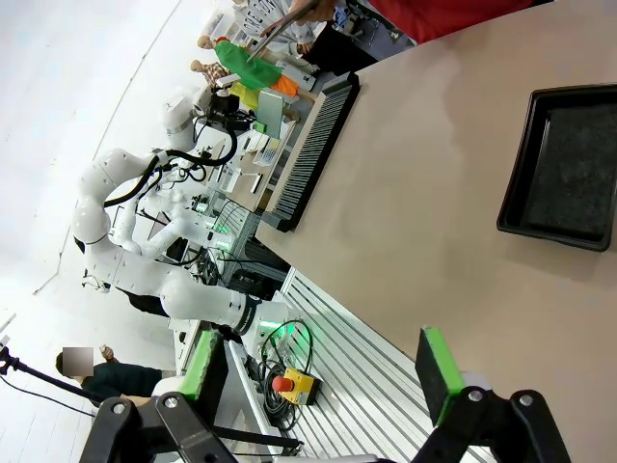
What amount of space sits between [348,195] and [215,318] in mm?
549

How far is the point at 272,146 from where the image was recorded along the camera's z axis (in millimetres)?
2104

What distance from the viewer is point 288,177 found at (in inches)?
41.07

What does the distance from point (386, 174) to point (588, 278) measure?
1.416ft

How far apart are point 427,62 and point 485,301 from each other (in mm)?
530

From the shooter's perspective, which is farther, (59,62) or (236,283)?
(59,62)

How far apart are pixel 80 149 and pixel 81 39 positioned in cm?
182.0

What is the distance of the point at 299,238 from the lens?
872 millimetres

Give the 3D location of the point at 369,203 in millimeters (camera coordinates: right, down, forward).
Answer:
(113, -68, 647)

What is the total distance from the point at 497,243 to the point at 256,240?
1.951 metres

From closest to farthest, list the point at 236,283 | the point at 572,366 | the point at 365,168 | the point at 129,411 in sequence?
the point at 129,411
the point at 572,366
the point at 365,168
the point at 236,283

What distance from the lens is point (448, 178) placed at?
1.578ft

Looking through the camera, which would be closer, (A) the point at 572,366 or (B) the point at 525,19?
(A) the point at 572,366

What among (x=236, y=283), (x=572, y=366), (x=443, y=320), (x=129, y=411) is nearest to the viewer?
(x=129, y=411)

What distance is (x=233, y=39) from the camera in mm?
4359

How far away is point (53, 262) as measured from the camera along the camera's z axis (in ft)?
15.211

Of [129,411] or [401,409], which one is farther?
[401,409]

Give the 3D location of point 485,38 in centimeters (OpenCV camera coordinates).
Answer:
(31.5, -36.0, 49.3)

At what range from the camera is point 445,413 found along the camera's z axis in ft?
0.310

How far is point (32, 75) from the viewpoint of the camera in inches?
146.40

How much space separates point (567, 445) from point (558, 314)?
0.127m

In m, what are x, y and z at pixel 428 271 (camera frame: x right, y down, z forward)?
(0.162, 0.045, 0.454)

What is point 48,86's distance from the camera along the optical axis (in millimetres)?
3913
